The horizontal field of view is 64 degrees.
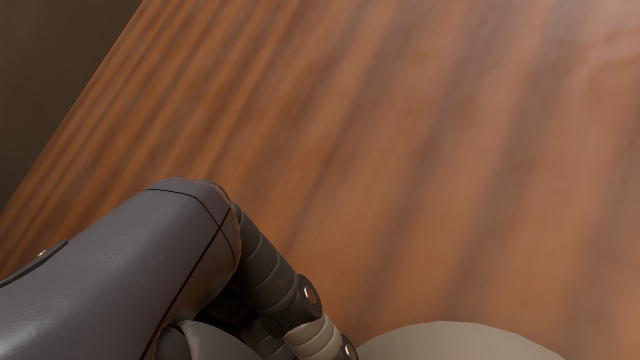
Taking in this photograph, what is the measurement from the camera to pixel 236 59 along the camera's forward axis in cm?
43.0

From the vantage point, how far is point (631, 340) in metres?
0.166

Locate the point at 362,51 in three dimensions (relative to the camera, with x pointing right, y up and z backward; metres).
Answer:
(0.028, 0.084, -0.332)

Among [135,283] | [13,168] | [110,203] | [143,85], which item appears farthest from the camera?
[13,168]

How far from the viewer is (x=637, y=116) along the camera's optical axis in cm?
20.3

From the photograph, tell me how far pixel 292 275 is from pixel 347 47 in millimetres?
223

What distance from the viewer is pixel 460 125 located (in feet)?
0.830

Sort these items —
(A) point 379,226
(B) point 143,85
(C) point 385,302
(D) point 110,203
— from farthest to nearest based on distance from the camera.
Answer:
(B) point 143,85 > (D) point 110,203 > (A) point 379,226 > (C) point 385,302

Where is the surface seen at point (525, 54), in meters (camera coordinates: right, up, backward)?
(0.102, 0.062, -0.252)

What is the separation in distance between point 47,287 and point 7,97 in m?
1.146

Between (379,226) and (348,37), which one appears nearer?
(379,226)

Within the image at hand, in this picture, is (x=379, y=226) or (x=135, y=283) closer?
(x=135, y=283)

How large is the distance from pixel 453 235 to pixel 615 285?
0.065 m

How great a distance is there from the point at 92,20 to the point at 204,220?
1.201 metres

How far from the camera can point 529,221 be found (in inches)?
8.14

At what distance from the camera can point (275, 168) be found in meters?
0.322

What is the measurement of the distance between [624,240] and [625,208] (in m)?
0.013

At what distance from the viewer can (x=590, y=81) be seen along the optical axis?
0.223 m

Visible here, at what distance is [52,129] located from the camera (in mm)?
1113

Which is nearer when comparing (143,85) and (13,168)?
(143,85)

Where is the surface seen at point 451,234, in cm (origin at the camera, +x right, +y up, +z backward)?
(5.8, -2.4, -22.5)

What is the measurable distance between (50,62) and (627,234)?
3.872 feet

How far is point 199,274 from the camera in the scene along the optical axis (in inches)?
4.39
